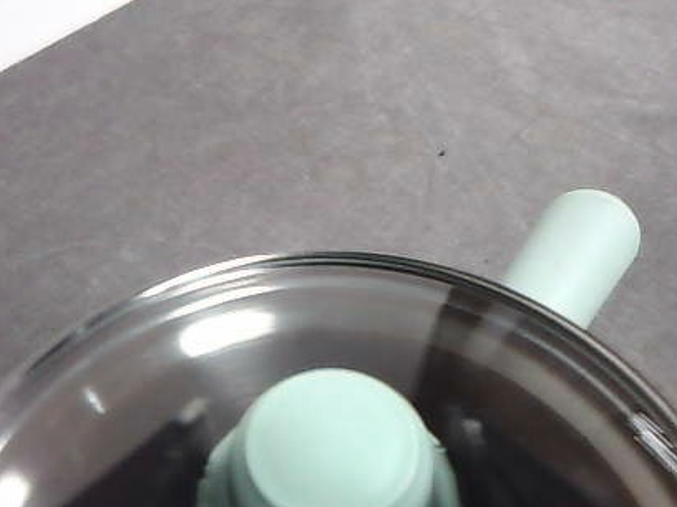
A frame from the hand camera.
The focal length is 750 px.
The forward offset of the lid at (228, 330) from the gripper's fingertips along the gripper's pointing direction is 2.6in.
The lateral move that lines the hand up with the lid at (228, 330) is 1.0in left.
